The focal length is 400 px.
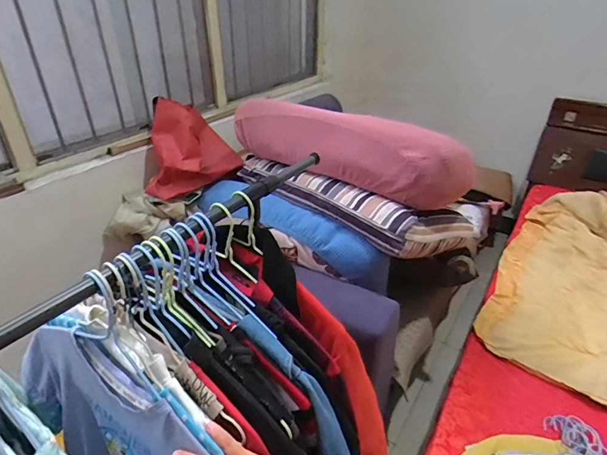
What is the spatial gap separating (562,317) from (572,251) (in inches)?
20.38

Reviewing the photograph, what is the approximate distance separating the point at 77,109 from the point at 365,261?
42.96 inches

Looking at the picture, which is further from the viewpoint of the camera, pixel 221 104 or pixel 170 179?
pixel 221 104

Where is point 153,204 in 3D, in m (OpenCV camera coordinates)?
(-0.514, -0.078, 1.367)

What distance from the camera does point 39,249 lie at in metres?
1.246

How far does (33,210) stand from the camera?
1226 mm

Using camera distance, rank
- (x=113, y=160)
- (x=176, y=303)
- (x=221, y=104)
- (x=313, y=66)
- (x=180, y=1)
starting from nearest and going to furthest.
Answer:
(x=176, y=303)
(x=113, y=160)
(x=180, y=1)
(x=221, y=104)
(x=313, y=66)

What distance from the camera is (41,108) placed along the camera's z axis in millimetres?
1265

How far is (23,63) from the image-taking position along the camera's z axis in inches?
47.04

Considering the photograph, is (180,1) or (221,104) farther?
(221,104)

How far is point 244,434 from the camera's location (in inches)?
19.11

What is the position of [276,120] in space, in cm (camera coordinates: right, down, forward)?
(-8.4, -33.7, 126.8)

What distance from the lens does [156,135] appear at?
4.513ft

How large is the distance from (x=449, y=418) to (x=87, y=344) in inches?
37.06

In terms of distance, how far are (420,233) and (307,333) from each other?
1.979 feet

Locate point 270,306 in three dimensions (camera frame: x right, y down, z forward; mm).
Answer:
(-51, 124, 628)

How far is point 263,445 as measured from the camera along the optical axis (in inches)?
19.00

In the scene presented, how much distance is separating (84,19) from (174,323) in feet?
4.080

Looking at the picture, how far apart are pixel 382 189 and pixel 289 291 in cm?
56.4

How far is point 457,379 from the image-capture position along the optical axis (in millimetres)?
1184

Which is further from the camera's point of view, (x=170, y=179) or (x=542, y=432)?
(x=170, y=179)

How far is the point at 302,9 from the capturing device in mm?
2270

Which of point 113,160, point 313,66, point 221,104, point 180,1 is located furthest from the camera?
point 313,66
